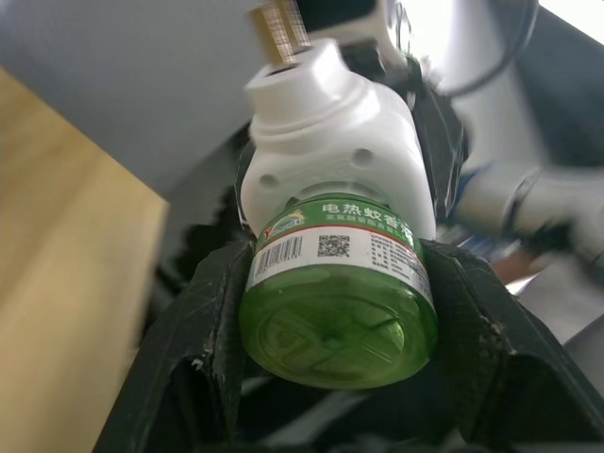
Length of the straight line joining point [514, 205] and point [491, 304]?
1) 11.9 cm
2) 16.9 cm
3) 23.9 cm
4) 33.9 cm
3
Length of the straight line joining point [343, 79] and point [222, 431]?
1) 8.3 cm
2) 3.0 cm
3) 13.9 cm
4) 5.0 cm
1
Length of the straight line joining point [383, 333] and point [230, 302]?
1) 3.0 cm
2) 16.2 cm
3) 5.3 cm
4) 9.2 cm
1
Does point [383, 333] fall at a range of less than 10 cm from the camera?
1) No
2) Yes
2
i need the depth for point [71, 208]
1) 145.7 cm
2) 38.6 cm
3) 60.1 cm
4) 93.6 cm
2
